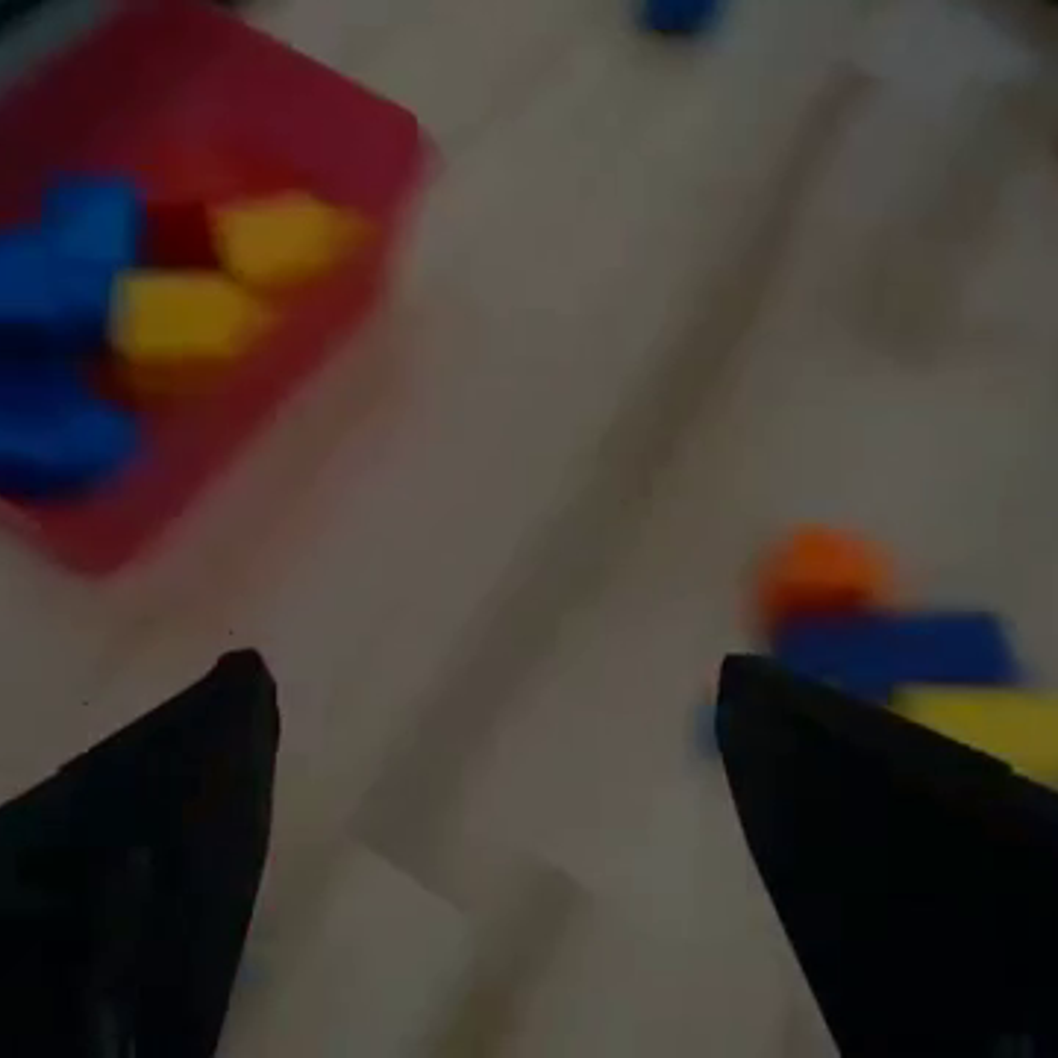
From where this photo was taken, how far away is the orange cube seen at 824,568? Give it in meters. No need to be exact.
About 0.30 meters from the camera.
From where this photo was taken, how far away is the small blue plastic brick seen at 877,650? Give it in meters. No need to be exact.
About 0.30 meters from the camera.
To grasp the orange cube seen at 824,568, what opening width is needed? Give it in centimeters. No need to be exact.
Roughly 4 centimeters.
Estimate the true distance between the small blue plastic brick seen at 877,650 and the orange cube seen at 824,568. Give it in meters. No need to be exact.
approx 0.03 meters
